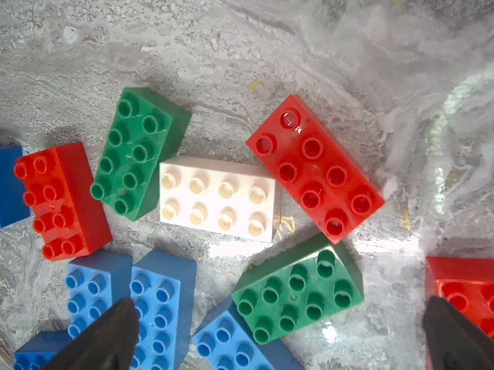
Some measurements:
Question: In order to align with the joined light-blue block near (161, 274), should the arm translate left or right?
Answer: Looks like left.

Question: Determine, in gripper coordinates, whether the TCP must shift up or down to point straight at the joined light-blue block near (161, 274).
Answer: It's down in the gripper's frame.

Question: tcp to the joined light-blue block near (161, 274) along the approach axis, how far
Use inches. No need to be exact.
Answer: 2in in the pointing direction.

